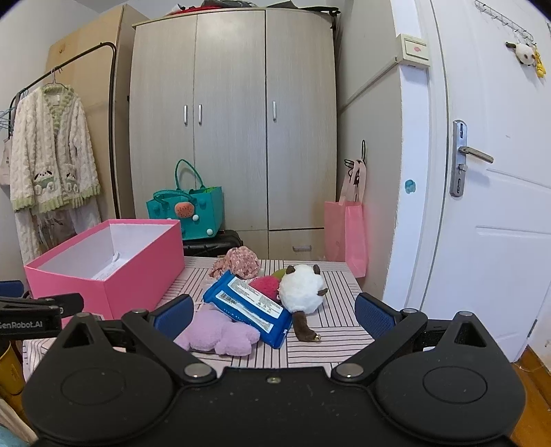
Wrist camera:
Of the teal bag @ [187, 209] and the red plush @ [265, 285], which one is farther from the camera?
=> The teal bag
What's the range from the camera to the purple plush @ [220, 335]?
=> 31.1 cm
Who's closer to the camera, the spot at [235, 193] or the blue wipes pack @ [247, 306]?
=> The blue wipes pack @ [247, 306]
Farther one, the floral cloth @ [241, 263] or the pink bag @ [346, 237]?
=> The pink bag
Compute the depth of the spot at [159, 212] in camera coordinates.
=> 103.6 cm
